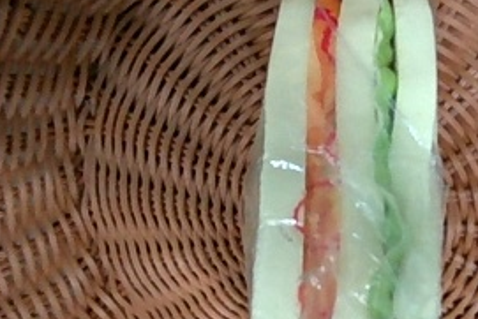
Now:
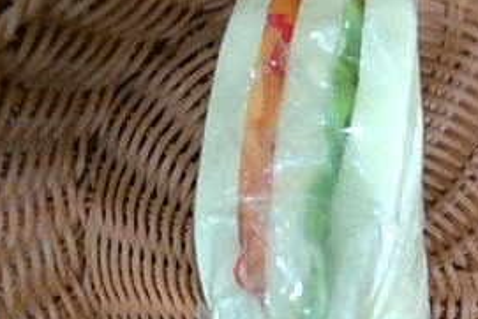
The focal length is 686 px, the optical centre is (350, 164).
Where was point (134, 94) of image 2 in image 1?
[136, 22]
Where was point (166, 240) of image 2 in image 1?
[164, 165]
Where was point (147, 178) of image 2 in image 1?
[146, 105]
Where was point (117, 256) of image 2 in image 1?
[115, 183]
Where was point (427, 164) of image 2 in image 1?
hidden
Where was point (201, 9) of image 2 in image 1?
out of view
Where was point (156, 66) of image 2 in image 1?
out of view
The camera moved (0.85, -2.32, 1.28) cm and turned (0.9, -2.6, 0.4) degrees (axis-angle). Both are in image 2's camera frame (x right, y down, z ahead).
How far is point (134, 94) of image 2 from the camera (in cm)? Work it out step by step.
In image 1: (136, 22)
Lens distortion: small
With the camera's turn undone = (136, 22) rotated by (-0.9, 2.6, -0.4) degrees = (169, 36)
Disparity in y = 36 − 94 = -58 px
Pixels from centre = 36 − 164 = -128 px
Depth = (focal length × move down − pixels from centre × move ahead) / disparity = (686 × (-2.32) − (-128) × 1.28) / (-58) = (-1591.52 − (-163.84)) / (-58) = -1427.68 / (-58) = 24.6 cm
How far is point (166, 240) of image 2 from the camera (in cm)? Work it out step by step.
In image 1: (164, 165)
Lens distortion: small
With the camera's turn undone = (164, 165) rotated by (-0.9, 2.6, -0.4) degrees = (197, 177)
Disparity in y = 177 − 240 = -63 px
Pixels from centre = 177 − 164 = 13 px
Depth = (focal length × move down − pixels from centre × move ahead) / disparity = (686 × (-2.32) − 13 × 1.28) / (-63) = (-1591.52 − 16.64) / (-63) = -1608.16 / (-63) = 25.5 cm
